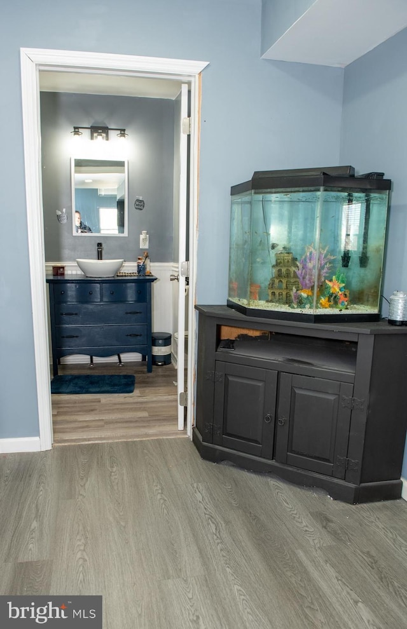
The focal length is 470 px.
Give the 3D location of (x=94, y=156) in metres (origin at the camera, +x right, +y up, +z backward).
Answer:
(-1.11, 1.61, -4.82)

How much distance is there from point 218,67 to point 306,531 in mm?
2550

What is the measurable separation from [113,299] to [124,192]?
1185 millimetres

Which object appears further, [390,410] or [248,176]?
[248,176]

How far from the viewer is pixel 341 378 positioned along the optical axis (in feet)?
7.72

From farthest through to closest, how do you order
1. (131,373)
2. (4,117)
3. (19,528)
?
(131,373) > (4,117) > (19,528)

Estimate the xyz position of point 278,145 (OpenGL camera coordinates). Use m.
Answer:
(0.46, 1.05, -2.94)

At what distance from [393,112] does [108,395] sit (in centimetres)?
288

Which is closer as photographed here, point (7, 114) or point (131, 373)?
point (7, 114)

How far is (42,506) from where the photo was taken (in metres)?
2.31

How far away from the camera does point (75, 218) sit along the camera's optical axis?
15.8 feet

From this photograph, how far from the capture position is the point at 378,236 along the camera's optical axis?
2416mm

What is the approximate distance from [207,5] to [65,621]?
10.1 ft

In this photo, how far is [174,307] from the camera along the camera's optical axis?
16.7 feet

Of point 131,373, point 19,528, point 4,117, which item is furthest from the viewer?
point 131,373

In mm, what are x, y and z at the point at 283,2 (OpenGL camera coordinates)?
(415, 1609, -2441)

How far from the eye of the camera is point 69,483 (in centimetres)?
253

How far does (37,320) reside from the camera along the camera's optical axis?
2781mm

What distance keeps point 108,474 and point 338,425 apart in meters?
1.27

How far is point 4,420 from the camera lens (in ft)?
9.37

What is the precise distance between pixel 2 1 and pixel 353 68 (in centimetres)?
200

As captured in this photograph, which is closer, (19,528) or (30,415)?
(19,528)

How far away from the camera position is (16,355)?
9.23 ft
